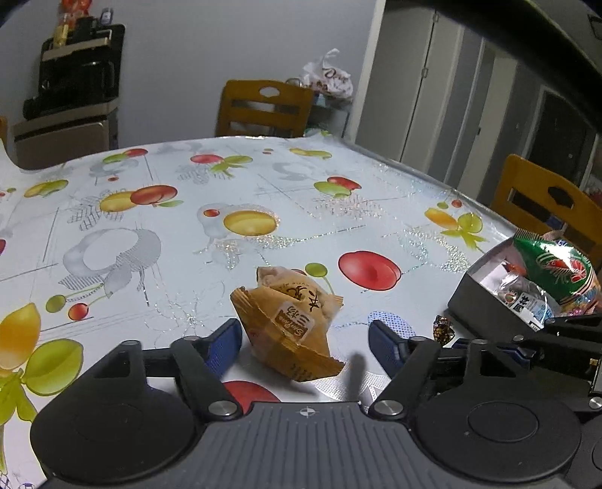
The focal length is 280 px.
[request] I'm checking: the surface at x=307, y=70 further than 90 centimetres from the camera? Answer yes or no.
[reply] yes
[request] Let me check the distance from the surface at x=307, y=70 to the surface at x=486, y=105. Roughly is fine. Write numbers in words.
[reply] two hundred sixty-two centimetres
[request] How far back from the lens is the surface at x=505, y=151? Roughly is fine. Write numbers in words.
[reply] two hundred seventy-two centimetres
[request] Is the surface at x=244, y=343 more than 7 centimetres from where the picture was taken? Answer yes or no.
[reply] yes
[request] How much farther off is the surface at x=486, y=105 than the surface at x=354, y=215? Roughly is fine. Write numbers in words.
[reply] two hundred eleven centimetres
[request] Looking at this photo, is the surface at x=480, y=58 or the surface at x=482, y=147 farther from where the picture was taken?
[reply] the surface at x=482, y=147
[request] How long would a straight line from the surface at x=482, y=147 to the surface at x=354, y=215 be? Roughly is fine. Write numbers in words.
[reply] three hundred thirty-three centimetres
